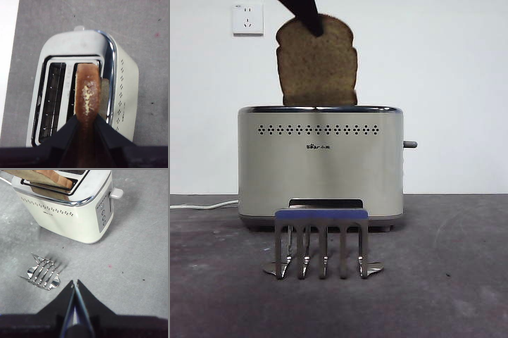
Input: Does the rack seen at [42, 273] appear on the right-hand side relative to the gripper?
Output: Nope.
Input: How far forward until the jaws are level with the rack seen at [42, 273], in cm? Use a full sentence.
Output: In the pointing direction, the distance still to close between the jaws and the rack seen at [42, 273] is 31.1 centimeters.
